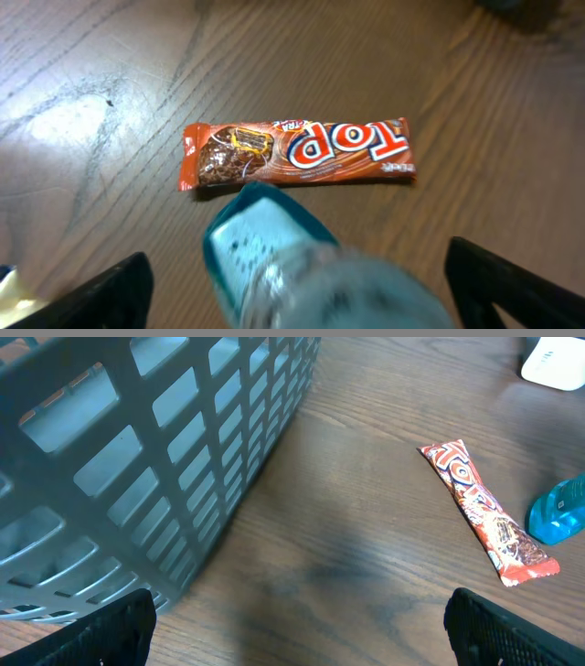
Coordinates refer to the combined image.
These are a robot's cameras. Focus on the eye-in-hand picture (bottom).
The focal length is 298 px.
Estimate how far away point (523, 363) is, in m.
0.46
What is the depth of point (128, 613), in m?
0.08
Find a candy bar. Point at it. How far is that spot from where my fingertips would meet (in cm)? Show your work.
Where the fingertips would meet: pixel (292, 607), depth: about 9.5 cm
Candy bar: pixel (484, 515), depth: about 29.5 cm
Ahead = object depth - fingertip depth = 29.5 - 9.5 = 20.0 cm
Right of the fingertips: about 19.0 cm
Down from the fingertips: about -2.0 cm
Straight-line distance = sqrt(ahead^2 + right^2 + down^2) = sqrt(20.0^2 + 19.0^2 + (-2.0)^2) = 27.7 cm
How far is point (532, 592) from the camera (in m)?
0.27
